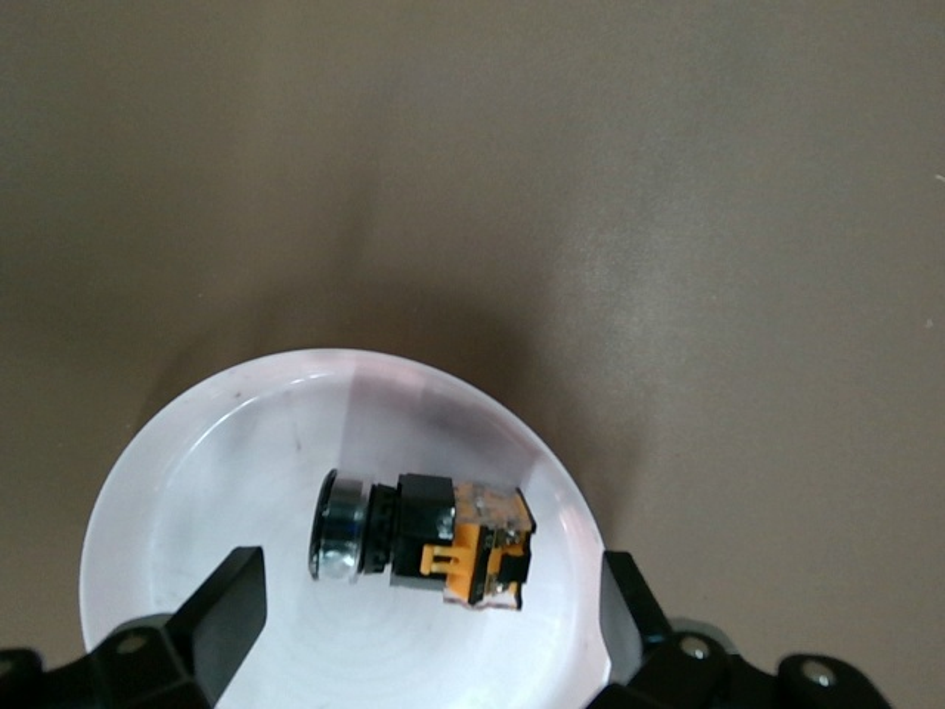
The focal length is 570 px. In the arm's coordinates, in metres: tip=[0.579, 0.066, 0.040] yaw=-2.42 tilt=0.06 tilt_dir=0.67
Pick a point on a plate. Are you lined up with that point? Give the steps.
Plate: at (225, 471)
Going straight down, the gripper lands at: (441, 552)
Gap right in the image ≈ -0.082 m
Gap up in the image ≈ 0.014 m
Image right, in the arm's axes = (cos(yaw), sin(yaw)) = (cos(-2.42), sin(-2.42)) = (-0.751, -0.661)
Image up, in the arm's axes = (-sin(yaw), cos(yaw)) = (0.661, -0.751)
Move = gap right · image right + gap up · image up = -0.082 · (-0.751, -0.661) + 0.014 · (0.661, -0.751) = (0.071, 0.044) m
New position = tip + move = (0.579, 0.066) + (0.071, 0.044) = (0.650, 0.110) m
Distance to move = √(0.071² + 0.044²) = 0.084 m
Lined up (within 0.02 m)? 0.084 ≥ 0.02, so no
